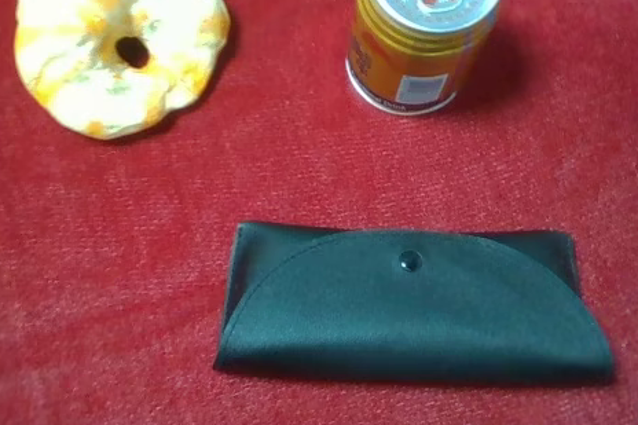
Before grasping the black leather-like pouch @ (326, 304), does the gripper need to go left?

Nope

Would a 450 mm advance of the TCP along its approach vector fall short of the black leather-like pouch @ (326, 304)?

Nope

